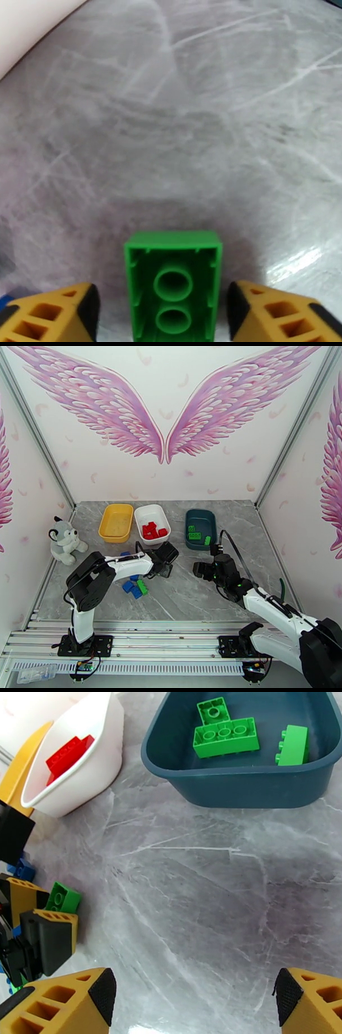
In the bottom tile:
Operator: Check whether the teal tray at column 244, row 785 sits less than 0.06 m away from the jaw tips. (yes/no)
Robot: No
